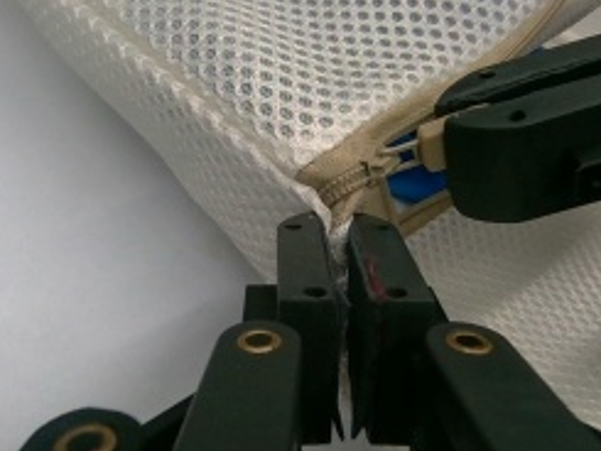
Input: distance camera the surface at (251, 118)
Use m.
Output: 0.108m
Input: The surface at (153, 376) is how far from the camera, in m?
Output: 0.126m
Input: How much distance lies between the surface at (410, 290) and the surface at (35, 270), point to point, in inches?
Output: 4.1in
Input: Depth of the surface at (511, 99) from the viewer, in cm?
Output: 8.7cm
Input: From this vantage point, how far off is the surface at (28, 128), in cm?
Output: 16.7cm
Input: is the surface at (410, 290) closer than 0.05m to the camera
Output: no
